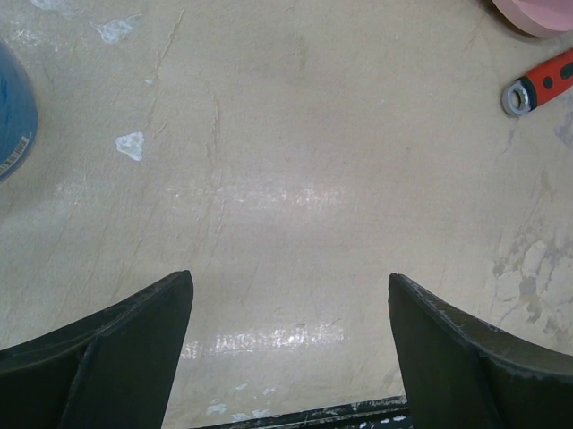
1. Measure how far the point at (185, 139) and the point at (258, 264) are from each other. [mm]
96mm
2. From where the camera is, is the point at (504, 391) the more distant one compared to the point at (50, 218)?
no
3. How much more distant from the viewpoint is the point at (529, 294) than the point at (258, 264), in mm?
98mm
